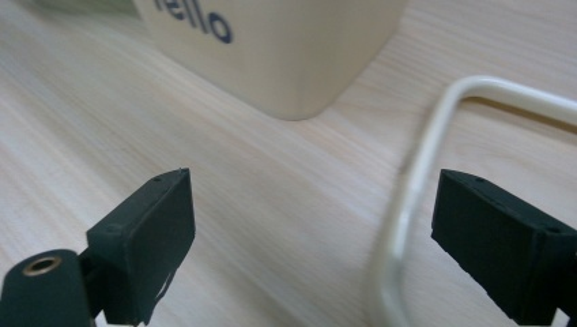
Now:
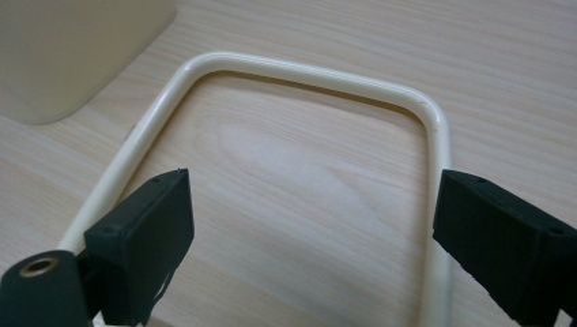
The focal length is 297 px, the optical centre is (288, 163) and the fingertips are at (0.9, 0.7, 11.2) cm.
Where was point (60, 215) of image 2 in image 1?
[334, 226]
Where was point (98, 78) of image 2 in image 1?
[346, 81]
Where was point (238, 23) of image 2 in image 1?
[470, 45]
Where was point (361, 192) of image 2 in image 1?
out of view
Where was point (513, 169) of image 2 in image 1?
out of view
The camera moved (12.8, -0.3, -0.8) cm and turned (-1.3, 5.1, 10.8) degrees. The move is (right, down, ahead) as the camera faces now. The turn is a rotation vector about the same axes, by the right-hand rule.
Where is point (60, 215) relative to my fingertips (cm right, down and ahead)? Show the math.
In image 1: (334, 226)
Lens distortion: small
With the camera's turn undone = (334, 226) rotated by (1.3, -5.1, -10.8) degrees = (317, 211)
Disparity in x = 317 - 60 = 257 px
Pixels from centre = 317 - 288 = 29 px
Depth = (focal length * move right - pixels from centre * move ahead) / disparity = (297 * 12.8 - 29 * (-0.8)) / 257 = (3801.6 - (-23.2)) / 257 = 3824.8 / 257 = 14.9 cm
Right of the camera ≈ -11.6 cm
Down from the camera ≈ 2.7 cm
Offset = (right, down, depth) - fingertips = (-11.6, 2.7, 14.9) - (0.9, 0.7, 11.2) = (-12.5, 2.0, 3.7) cm
Between the fingers? no
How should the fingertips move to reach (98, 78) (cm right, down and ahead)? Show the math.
In image 1: (346, 81)
Lens distortion: small
With the camera's turn undone = (346, 81) rotated by (1.3, -5.1, -10.8) degrees = (303, 68)
Disparity in x = 303 - 98 = 205 px
Pixels from centre = 303 - 288 = 15 px
Depth = (focal length * move right - pixels from centre * move ahead) / disparity = (297 * 12.8 - 15 * (-0.8)) / 205 = (3801.6 - (-12)) / 205 = 3813.6 / 205 = 18.6 cm
Right of the camera = (x - centre x) * depth / focal length = (98 - 288) * 18.6 / 297 = -11.9 cm
Down from the camera = (y - centre y) * depth / focal length = (78 - 163) * 18.6 / 297 = -5.3 cm
Offset = (right, down, depth) - fingertips = (-11.9, -5.3, 18.6) - (0.9, 0.7, 11.2) = (-12.8, -6.0, 7.4) cm
Between the fingers? no
